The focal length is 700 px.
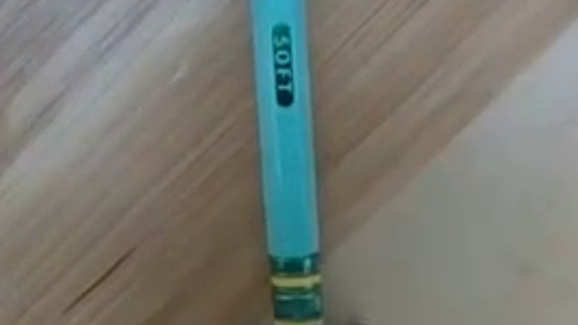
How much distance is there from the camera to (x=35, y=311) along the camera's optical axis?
0.104 m

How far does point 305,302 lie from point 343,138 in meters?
0.025

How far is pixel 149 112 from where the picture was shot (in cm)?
10.4

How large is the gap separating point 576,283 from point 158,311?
0.066 m

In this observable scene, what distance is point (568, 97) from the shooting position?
0.110 m

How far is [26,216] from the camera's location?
0.103 meters

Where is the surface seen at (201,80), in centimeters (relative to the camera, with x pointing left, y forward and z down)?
(1.3, 10.5, -1.2)

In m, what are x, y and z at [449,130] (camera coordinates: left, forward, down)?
(-0.024, 0.109, -0.005)

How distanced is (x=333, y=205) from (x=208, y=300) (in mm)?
24

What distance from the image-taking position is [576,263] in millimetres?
112

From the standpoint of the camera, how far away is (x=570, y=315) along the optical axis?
11.3cm

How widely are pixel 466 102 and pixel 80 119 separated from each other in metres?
0.058

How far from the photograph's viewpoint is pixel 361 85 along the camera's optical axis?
107 millimetres

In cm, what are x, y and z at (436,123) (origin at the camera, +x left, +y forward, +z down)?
(-2.2, 10.9, -0.6)

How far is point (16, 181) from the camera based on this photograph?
0.103 meters

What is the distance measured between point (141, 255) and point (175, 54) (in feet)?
0.100

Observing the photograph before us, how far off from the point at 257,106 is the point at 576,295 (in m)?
0.059

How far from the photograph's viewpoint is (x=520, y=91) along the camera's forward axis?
0.359 ft
